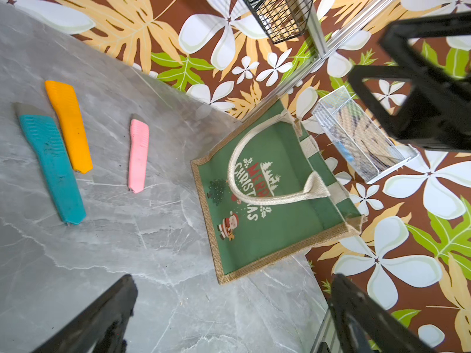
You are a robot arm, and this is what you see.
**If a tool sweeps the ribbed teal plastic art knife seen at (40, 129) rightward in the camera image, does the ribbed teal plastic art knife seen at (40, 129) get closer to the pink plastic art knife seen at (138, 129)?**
yes

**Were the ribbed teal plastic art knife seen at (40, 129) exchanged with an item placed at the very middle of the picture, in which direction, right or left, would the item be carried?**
left

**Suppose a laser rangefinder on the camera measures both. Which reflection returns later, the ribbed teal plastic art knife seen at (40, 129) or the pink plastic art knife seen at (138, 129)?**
the pink plastic art knife

